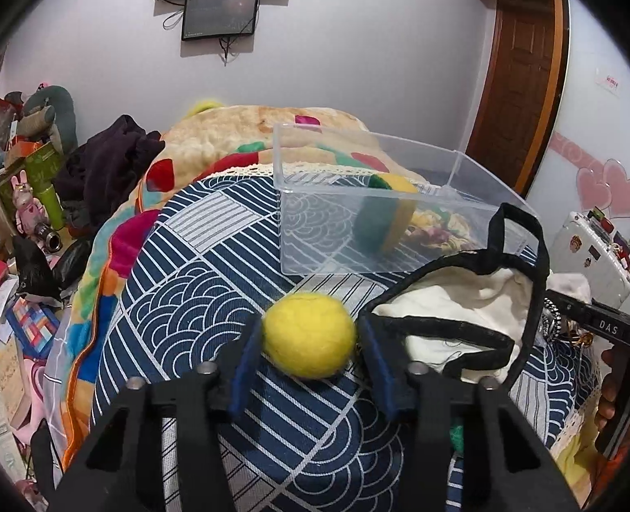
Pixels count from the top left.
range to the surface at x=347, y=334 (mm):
114
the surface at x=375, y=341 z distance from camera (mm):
94
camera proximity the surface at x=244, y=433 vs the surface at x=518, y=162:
surface at x=244, y=433
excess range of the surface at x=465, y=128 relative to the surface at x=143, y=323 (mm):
1661
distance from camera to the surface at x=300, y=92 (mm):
1299
